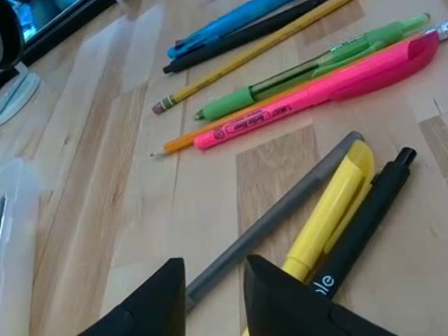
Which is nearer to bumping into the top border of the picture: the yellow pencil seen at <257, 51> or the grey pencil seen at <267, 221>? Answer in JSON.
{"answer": "the yellow pencil"}

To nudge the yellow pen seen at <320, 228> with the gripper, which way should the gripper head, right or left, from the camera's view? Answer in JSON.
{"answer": "right"}

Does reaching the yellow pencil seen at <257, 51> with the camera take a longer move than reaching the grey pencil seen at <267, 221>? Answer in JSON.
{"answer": "yes"}

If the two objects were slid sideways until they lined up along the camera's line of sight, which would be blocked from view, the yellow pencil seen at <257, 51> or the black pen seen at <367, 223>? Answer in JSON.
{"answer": "the yellow pencil"}

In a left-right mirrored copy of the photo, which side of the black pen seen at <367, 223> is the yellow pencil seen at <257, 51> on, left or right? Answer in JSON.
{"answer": "right"}

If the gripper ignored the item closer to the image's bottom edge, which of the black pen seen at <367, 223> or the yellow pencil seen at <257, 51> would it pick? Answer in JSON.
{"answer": "the yellow pencil"}

